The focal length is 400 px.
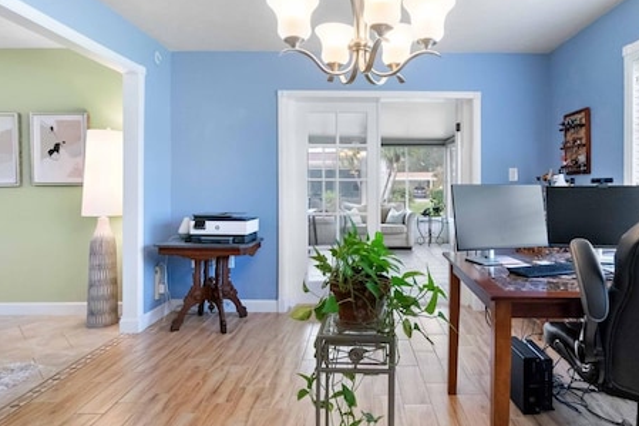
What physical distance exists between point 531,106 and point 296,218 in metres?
2.43

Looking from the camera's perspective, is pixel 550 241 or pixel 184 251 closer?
pixel 550 241

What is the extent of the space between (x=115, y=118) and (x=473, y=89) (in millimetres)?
3174

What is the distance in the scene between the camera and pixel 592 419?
1800 millimetres

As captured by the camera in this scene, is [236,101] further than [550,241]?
Yes

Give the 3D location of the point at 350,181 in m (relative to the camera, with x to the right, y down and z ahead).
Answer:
(0.32, -0.31, 3.83)

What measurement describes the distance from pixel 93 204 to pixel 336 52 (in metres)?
2.54

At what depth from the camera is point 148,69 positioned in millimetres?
3438

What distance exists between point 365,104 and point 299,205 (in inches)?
45.5

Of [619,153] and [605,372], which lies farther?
[619,153]

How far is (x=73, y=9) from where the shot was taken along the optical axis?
103 inches

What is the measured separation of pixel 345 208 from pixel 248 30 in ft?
5.73

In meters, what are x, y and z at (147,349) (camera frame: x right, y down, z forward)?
(-1.18, 0.95, 2.99)

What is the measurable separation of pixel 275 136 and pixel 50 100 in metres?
1.94

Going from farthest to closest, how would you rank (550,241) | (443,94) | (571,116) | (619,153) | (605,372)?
(443,94)
(571,116)
(619,153)
(550,241)
(605,372)

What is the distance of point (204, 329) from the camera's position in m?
3.34

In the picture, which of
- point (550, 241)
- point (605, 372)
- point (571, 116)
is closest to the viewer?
point (605, 372)

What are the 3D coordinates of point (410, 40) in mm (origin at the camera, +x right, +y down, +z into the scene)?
(443, -827, 1842)

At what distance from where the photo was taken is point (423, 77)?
3463 millimetres

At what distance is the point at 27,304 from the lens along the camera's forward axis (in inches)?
154

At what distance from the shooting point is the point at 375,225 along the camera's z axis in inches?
149

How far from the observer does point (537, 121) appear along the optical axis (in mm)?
3392

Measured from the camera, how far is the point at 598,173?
2.62 m
